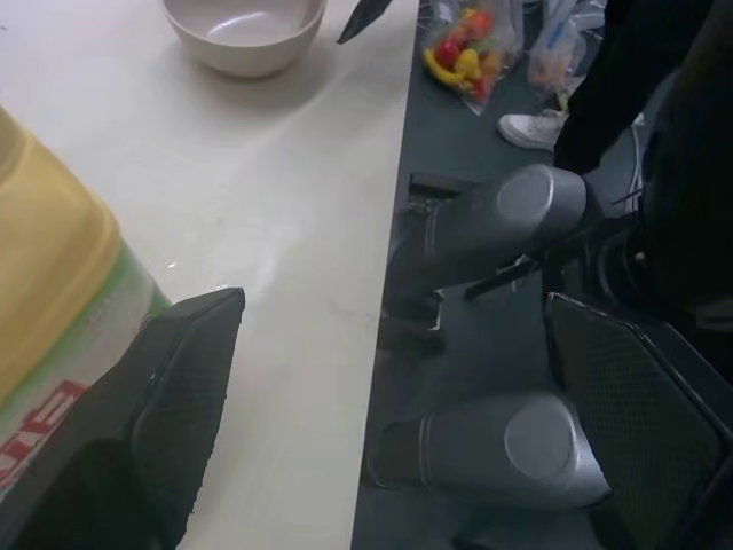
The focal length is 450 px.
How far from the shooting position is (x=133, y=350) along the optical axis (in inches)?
2.73

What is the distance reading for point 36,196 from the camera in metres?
0.112

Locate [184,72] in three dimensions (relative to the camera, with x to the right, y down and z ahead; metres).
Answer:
(-0.161, -0.181, 0.398)

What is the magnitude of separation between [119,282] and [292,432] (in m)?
0.176

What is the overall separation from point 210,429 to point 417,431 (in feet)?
1.604

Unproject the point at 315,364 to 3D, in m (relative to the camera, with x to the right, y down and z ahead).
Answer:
(-0.034, 0.059, 0.301)

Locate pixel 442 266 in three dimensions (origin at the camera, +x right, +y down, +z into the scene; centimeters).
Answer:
(9.7, -1.3, 58.5)

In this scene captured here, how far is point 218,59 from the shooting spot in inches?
14.26

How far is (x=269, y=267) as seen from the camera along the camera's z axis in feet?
1.080

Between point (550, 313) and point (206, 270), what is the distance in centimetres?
27.4

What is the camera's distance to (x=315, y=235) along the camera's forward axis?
34.2cm

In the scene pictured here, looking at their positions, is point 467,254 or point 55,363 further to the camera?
point 467,254

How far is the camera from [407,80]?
0.413 m

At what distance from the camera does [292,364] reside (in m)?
0.300

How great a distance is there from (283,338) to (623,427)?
0.831 feet

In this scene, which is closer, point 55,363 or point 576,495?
point 55,363

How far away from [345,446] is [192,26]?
394 mm

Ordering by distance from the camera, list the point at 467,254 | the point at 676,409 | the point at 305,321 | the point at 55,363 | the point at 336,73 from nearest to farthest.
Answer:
the point at 676,409, the point at 55,363, the point at 305,321, the point at 336,73, the point at 467,254

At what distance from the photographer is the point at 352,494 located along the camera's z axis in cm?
26.9

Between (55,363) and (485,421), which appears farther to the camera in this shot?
(485,421)

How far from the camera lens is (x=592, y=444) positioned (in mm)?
85

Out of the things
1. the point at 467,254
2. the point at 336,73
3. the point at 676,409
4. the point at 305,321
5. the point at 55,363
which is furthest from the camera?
the point at 467,254
